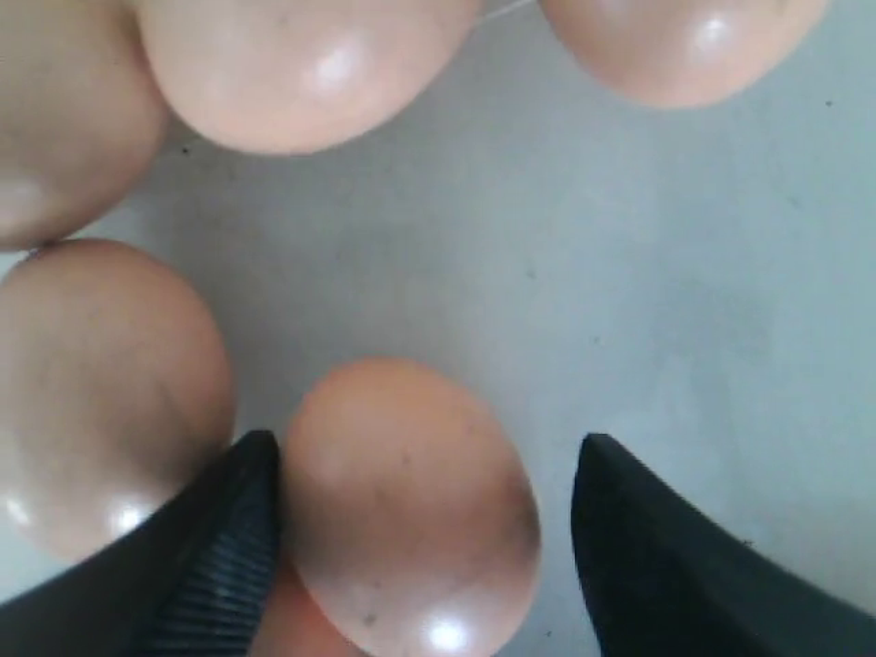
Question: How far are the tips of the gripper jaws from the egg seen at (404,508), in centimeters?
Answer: 2.3

